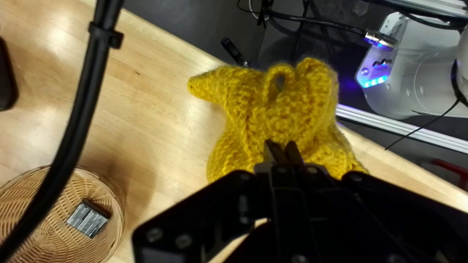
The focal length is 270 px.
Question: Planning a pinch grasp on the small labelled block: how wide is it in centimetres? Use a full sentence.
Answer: The real-world width of the small labelled block is close to 4.6 cm.

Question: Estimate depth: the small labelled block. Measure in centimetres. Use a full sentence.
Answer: The z-distance from the camera to the small labelled block is 38.3 cm.

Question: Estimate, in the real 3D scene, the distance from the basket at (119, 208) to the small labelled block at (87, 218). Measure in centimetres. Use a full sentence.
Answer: The distance of the basket from the small labelled block is about 7.8 cm.

